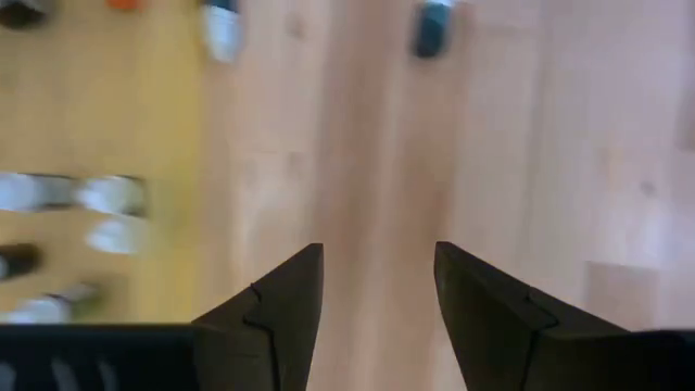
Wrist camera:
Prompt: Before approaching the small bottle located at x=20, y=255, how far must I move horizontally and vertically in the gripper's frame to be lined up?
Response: Left 18.4 centimeters and down 3.5 centimeters.

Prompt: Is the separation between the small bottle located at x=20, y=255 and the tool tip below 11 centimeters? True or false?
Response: False.

